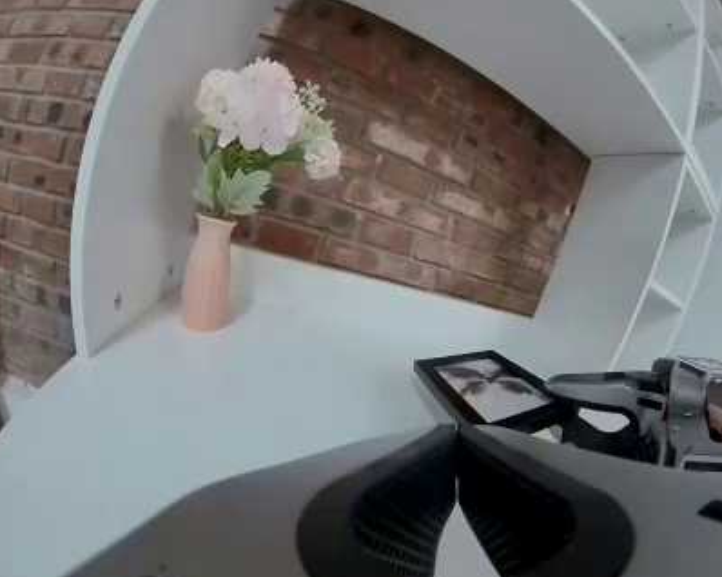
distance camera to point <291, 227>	52 cm
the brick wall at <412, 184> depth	52 cm
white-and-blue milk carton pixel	white-and-blue milk carton not visible
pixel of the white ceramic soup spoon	not in this picture
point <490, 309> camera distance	53 cm
